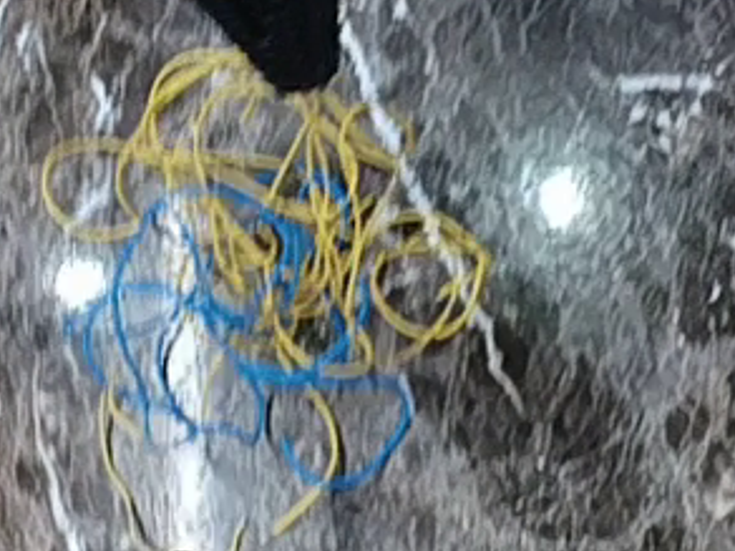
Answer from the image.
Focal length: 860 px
Tell me how far it is between the glossy tabletop seen at (562, 197) and the spot at (28, 116). Report lengths in inches.
9.4 inches
When you look at this photo, can you tell me which of the two, the spot at (28, 116) or the spot at (33, 393), is positioned farther away from the camera that took it?
The spot at (28, 116)
I need to know if the glossy tabletop seen at (562, 197) is closer than 7 inches to the camera. Return a boolean.
False
Using depth, how far is the spot at (514, 11) from the spot at (154, 237), in inches?
6.7 inches
Estimate depth: the spot at (336, 356). Report lengths in inches.
11.9 inches
which is deeper the spot at (514, 11) or the spot at (690, 426)
The spot at (514, 11)
Between the spot at (154, 237) and the spot at (333, 512), which is nearer the lens?
The spot at (333, 512)
